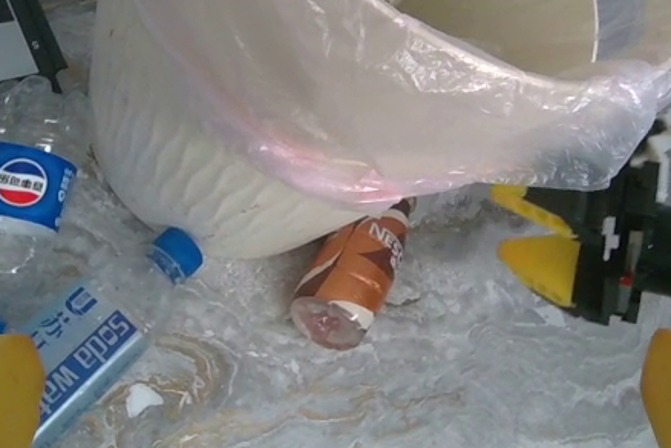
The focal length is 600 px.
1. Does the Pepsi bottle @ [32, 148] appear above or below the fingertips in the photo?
above
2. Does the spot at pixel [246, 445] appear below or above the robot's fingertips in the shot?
below
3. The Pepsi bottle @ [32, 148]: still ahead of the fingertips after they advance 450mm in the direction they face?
no
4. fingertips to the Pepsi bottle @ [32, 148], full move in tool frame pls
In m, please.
left: 0.174m; down: 0.079m; forward: 0.235m
